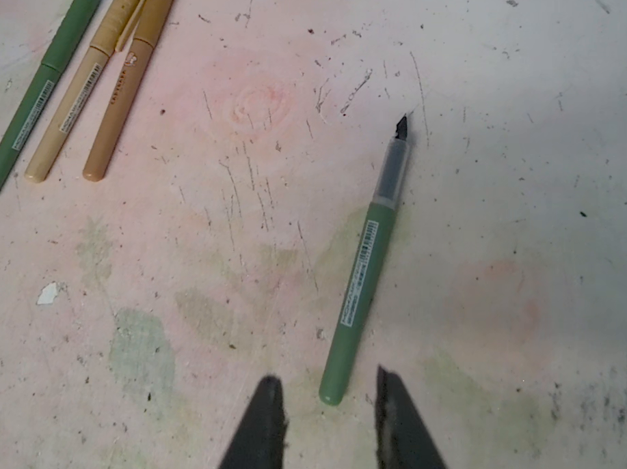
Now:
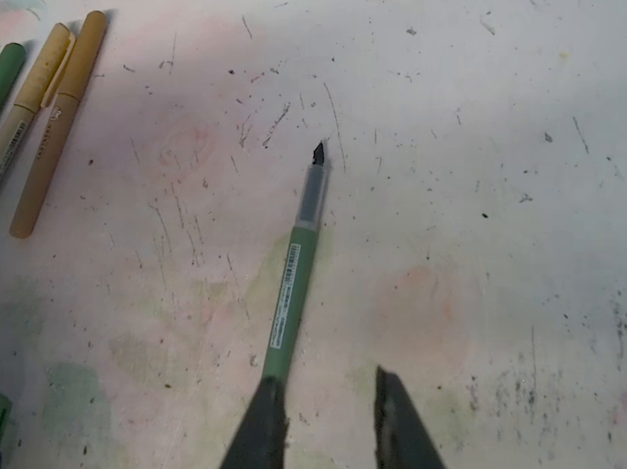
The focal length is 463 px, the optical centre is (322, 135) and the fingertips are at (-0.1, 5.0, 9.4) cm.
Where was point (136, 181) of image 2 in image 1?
[207, 136]
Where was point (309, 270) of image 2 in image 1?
[384, 249]
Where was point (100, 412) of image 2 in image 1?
[165, 362]
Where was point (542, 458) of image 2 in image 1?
out of view
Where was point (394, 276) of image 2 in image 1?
[475, 267]
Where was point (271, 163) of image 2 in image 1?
[348, 132]
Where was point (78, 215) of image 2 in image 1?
[149, 164]
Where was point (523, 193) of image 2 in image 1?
out of view
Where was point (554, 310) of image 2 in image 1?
out of view
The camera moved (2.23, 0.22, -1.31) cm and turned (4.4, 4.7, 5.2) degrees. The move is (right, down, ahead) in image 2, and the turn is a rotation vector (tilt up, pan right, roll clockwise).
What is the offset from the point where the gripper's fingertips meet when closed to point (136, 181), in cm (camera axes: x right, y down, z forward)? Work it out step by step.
Same point in image 1: (207, 136)
Lens distortion: small
Corrected for the turn = (207, 136) rotated by (-4.4, -4.7, -5.2) degrees = (167, 185)
Shift in x = 167 - 136 = 31 px
Pixels from centre = 167 - 322 = -155 px
Depth = (focal length * move right - pixels from centre * move ahead) / shift = (463 * 2.23 - (-155) * (-1.31)) / 31 = (1032.49 - 203.05) / 31 = 829.44 / 31 = 26.8 cm
Right of the camera ~ -10.8 cm
Down from the camera ~ 2.5 cm
From the fingertips = (right, down, depth) - fingertips = (-10.8, 2.5, 26.8) - (-0.1, 5.0, 9.4) = (-10.7, -2.5, 17.4) cm
Would the fingertips close on that exact spot? no
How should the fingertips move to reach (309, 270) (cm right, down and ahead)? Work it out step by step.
Same point in image 1: (384, 249)
Lens distortion: small
Corrected for the turn = (384, 249) rotated by (-4.4, -4.7, -5.2) degrees = (358, 282)
Shift in x = 358 - 309 = 49 px
Pixels from centre = 358 - 322 = 36 px
Depth = (focal length * move right - pixels from centre * move ahead) / shift = (463 * 2.23 - 36 * (-1.31)) / 49 = (1032.49 - (-47.16)) / 49 = 1079.65 / 49 = 22.0 cm
Right of the camera ~ -0.6 cm
Down from the camera ~ 6.0 cm
From the fingertips = (right, down, depth) - fingertips = (-0.6, 6.0, 22.0) - (-0.1, 5.0, 9.4) = (-0.5, 1.0, 12.6) cm
Would the fingertips close on that exact spot? no
